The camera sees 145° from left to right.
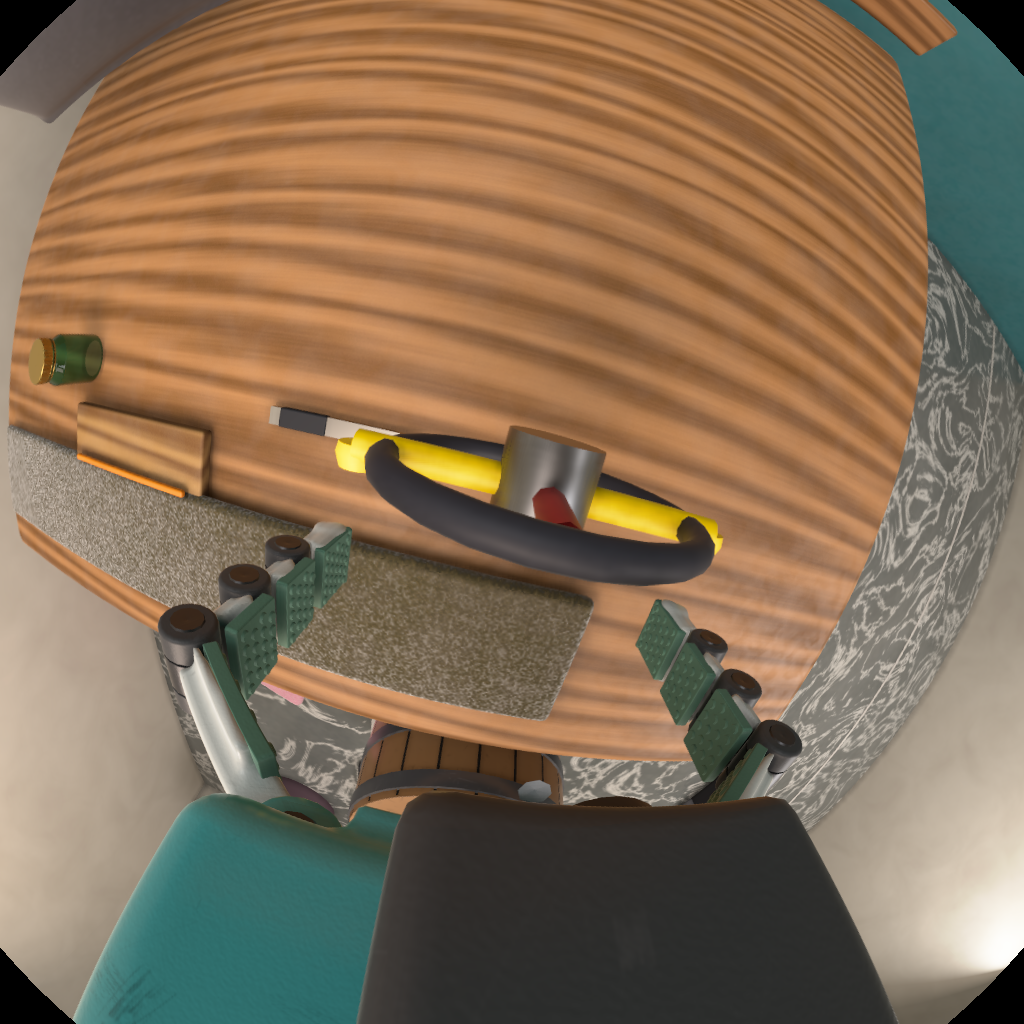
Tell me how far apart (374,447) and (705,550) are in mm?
152

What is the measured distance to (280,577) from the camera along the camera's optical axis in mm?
95

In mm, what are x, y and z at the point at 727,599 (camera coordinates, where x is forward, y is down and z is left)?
(403, 98, -242)

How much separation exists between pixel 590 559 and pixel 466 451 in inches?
6.33

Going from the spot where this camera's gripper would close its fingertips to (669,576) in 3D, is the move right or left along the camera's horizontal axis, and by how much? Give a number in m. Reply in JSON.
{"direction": "right", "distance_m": 0.060}

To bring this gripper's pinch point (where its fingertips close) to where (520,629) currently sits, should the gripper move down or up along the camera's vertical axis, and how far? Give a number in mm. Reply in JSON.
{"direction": "down", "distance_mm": 84}

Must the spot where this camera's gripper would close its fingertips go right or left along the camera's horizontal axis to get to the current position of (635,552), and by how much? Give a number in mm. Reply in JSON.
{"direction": "right", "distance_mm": 44}

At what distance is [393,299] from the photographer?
0.31 metres

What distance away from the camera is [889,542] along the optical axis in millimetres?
1155

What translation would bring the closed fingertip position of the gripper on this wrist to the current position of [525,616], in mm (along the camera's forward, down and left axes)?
(229, 69, -17)

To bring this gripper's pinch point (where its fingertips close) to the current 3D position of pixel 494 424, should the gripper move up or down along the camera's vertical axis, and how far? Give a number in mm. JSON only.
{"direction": "up", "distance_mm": 106}

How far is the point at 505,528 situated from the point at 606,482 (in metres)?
0.16

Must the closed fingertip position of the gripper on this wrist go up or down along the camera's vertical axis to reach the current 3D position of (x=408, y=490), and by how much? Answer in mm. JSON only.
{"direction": "up", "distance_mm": 37}

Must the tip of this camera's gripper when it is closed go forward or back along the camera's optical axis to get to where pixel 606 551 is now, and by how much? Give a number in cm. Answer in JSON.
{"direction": "back", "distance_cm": 2.2}

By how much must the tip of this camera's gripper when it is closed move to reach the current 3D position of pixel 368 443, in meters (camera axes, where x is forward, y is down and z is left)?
(0.049, -0.064, 0.069)

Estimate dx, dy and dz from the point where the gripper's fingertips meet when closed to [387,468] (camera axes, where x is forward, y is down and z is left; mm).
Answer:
(3, -46, 44)

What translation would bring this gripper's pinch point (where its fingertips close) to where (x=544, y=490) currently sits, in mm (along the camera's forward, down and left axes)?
(34, -39, -18)

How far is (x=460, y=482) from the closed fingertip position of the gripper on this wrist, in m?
0.07

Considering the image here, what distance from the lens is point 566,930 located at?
0.01 m

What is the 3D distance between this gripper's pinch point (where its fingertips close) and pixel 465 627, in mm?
250
